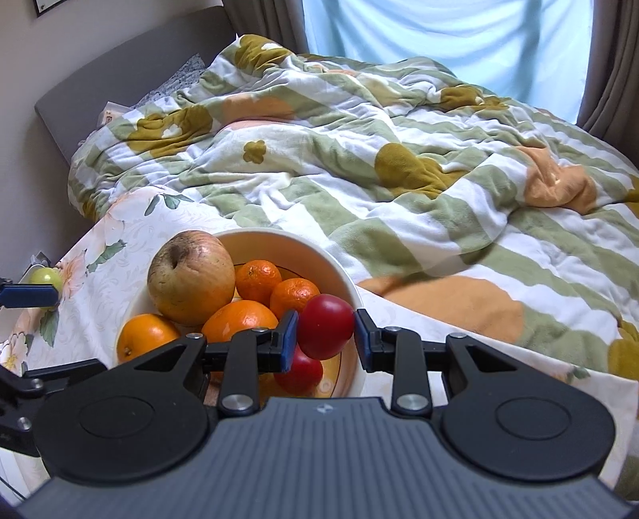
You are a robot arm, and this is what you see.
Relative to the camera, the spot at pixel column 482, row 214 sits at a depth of 44 cm.
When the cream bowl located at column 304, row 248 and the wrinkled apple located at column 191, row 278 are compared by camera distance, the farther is the cream bowl.
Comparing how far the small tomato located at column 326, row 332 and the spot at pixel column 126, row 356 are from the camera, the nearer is the small tomato located at column 326, row 332.
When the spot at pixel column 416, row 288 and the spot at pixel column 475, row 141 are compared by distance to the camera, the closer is the spot at pixel column 416, row 288.
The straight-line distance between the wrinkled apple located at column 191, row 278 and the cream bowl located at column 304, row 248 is 9 cm.
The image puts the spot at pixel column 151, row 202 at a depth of 36 cm.
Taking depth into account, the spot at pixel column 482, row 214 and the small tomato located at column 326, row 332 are 42 cm apart.
